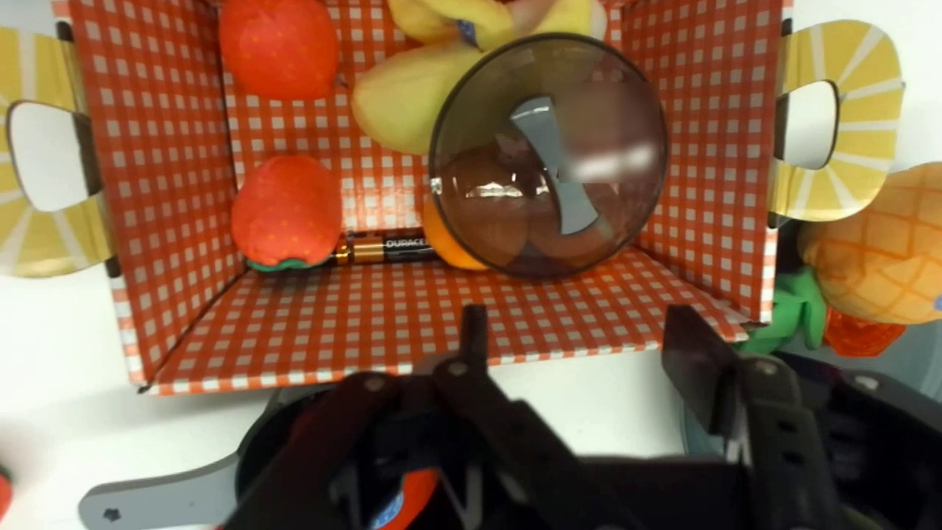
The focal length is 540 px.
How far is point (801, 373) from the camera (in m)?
0.312
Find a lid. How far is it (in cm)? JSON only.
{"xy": [547, 153], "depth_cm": 23.7}
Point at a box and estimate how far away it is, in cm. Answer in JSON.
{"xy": [230, 328], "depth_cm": 23.1}
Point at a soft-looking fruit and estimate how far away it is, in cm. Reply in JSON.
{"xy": [285, 207], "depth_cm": 23.5}
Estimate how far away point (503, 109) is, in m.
0.229
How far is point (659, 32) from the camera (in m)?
0.273
